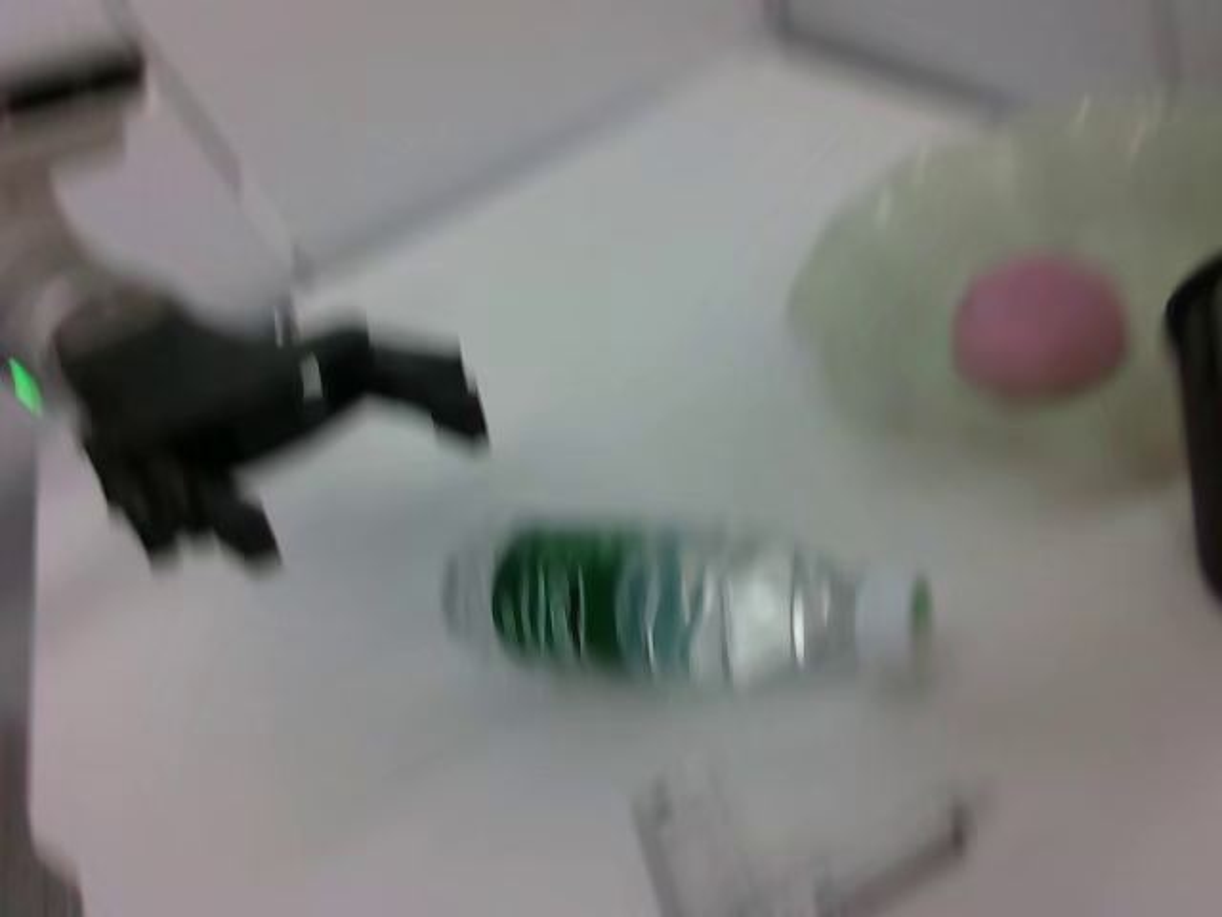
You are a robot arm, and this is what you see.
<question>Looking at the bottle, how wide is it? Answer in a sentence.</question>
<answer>The width across the bottle works out to 2.0 in.</answer>
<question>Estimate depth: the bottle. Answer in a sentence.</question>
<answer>Relative to the camera, the bottle sits at a depth of 15.0 in.</answer>
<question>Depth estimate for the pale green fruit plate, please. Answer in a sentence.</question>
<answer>The pale green fruit plate lies at roughly 20.4 in from the camera.</answer>
